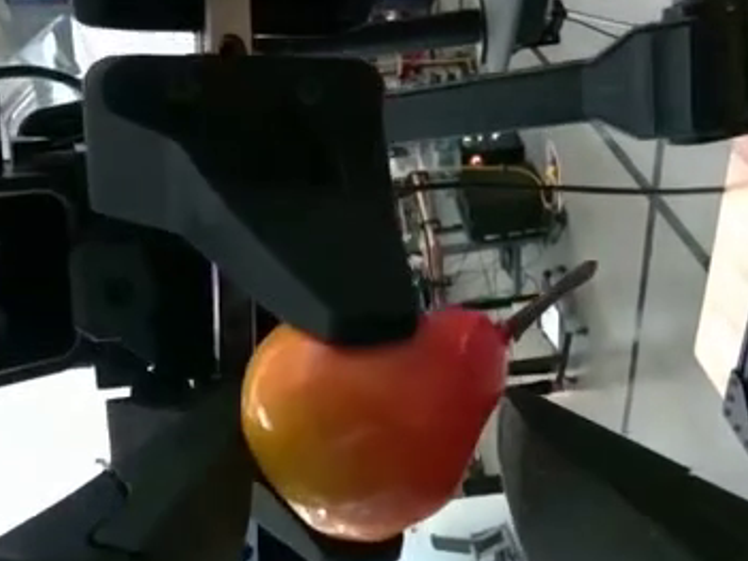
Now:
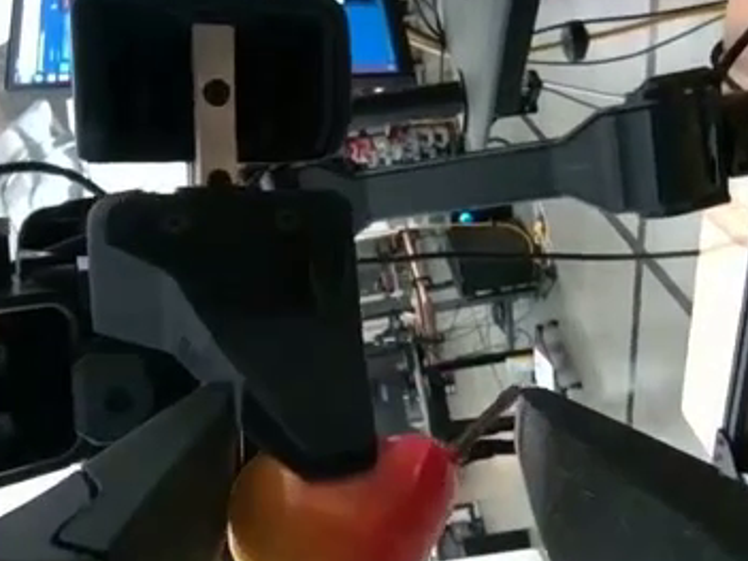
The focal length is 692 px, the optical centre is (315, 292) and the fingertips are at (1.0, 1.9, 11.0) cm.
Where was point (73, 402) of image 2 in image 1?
[71, 296]
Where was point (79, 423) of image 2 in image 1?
[78, 318]
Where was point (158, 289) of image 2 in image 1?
[164, 159]
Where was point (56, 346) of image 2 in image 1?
[52, 237]
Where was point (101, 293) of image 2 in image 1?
[99, 168]
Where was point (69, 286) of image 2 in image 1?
[65, 173]
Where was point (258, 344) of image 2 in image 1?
[277, 216]
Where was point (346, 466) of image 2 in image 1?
[380, 332]
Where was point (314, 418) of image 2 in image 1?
[341, 286]
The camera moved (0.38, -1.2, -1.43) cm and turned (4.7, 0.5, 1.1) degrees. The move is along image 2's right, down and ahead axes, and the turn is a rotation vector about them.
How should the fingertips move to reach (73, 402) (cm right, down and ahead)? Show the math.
Same point in image 1: (71, 296)
Lens distortion: small
With the camera's turn undone = (71, 296) rotated by (-4.7, -0.5, -1.1) degrees = (64, 358)
Parallax in y = 358 − 402 = -44 px
Pixels from centre = 358 − 292 = 66 px
Depth = (focal length × move down − pixels from centre × move ahead) ÷ parallax = (692 × (-1.2) − 66 × (-1.43)) ÷ (-44) = (-830.4 − (-94.38)) ÷ (-44) = -736.02 ÷ (-44) = 16.7 cm
Right of the camera = (x − centre x) × depth ÷ focal length = (73 − 315) × 16.7 ÷ 692 = -5.8 cm
Down from the camera = (y − centre y) × depth ÷ focal length = (402 − 292) × 16.7 ÷ 692 = 2.7 cm
From the fingertips = (right, down, depth) − fingertips = (-5.8, 2.7, 16.7) − (1.0, 1.9, 11.0) = (-6.8, 0.8, 5.7) cm
Is that point where the fingertips would close? no
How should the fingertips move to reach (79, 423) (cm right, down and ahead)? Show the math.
Same point in image 1: (78, 318)
Lens distortion: small
With the camera's turn undone = (78, 318) rotated by (-4.7, -0.5, -1.1) degrees = (71, 380)
Parallax in y = 380 − 423 = -43 px
Pixels from centre = 380 − 292 = 88 px
Depth = (focal length × move down − pixels from centre × move ahead) ÷ parallax = (692 × (-1.2) − 88 × (-1.43)) ÷ (-43) = (-830.4 − (-125.84)) ÷ (-43) = -704.56 ÷ (-43) = 16.4 cm
Right of the camera = (x − centre x) × depth ÷ focal length = (79 − 315) × 16.4 ÷ 692 = -5.6 cm
Down from the camera = (y − centre y) × depth ÷ focal length = (423 − 292) × 16.4 ÷ 692 = 3.1 cm
From the fingertips = (right, down, depth) − fingertips = (-5.6, 3.1, 16.4) − (1.0, 1.9, 11.0) = (-6.6, 1.2, 5.4) cm
Is that point where the fingertips would close? no
